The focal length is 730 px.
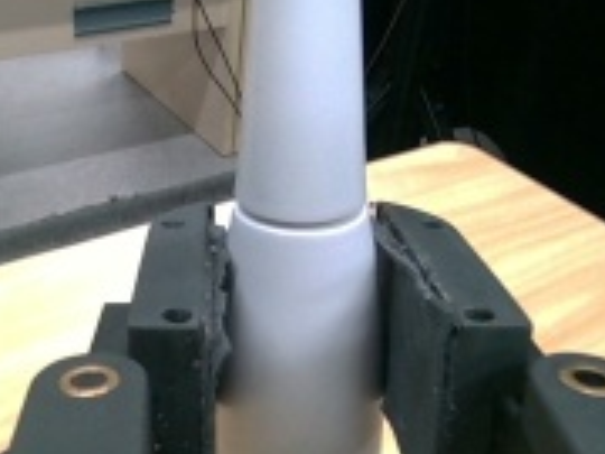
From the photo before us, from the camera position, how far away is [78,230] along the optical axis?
129.7 centimetres

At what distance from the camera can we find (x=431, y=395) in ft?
0.272

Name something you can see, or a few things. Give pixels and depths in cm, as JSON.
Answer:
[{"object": "white handle", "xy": [300, 327], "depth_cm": 9.3}]

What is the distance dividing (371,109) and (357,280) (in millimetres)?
1318

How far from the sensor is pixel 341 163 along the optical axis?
0.303 ft

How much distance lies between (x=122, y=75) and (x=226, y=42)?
1.645ft

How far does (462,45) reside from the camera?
1.347m

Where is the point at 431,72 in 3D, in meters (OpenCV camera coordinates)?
(0.227, -0.278, 1.341)

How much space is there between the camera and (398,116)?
1359 mm

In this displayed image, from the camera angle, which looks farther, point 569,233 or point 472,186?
point 472,186

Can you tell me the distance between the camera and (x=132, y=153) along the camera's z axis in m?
1.545

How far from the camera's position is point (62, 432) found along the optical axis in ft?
0.204

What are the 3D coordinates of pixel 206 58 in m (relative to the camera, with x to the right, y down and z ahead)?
(-0.205, -0.355, 1.522)

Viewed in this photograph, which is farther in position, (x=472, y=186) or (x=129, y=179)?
(x=129, y=179)

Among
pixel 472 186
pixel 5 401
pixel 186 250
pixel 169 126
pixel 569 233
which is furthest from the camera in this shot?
pixel 169 126

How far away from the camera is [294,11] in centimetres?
9.0

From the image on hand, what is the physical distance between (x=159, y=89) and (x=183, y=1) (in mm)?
396

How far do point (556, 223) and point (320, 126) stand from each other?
45.4 cm
